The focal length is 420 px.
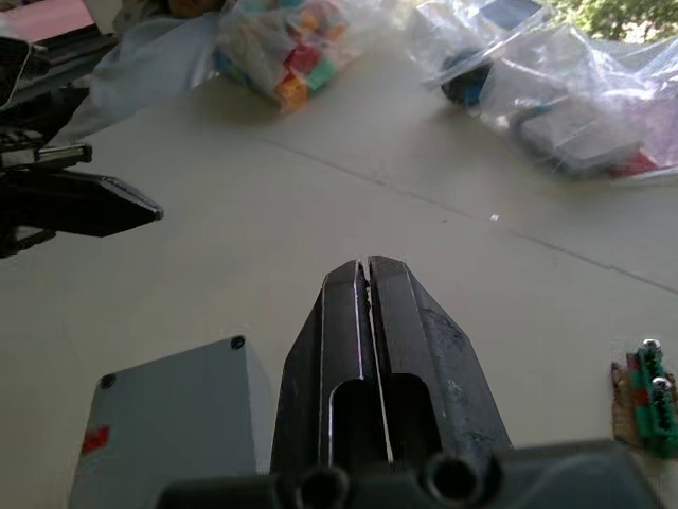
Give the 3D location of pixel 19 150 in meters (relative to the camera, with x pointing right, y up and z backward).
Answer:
(-0.154, 0.049, -0.197)

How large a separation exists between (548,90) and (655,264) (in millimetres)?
165

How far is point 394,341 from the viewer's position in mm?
66

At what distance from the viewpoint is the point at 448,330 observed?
0.228ft

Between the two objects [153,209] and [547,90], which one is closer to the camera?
[153,209]

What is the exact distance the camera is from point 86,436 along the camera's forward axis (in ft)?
0.53

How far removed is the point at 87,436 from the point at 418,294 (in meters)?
0.16

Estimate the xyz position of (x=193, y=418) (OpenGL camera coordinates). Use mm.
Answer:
(-59, -67, -165)

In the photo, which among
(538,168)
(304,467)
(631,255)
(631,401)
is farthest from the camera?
(538,168)

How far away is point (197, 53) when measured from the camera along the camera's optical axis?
0.80 meters

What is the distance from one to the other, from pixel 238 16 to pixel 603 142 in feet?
1.33

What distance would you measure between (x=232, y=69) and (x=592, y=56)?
0.41 metres

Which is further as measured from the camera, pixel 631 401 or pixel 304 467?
pixel 631 401

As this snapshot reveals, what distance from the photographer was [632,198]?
0.30m

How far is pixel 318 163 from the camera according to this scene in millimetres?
396

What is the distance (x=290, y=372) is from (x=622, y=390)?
20.1 cm

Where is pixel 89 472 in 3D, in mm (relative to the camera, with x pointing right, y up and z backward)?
(-95, -84, -155)

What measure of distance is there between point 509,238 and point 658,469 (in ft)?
0.49

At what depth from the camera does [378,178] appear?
36.2cm

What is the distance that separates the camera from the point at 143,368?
182 mm

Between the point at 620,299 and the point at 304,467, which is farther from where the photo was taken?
the point at 620,299

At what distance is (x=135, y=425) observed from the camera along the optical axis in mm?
167

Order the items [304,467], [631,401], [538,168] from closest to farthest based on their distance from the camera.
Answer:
1. [304,467]
2. [631,401]
3. [538,168]
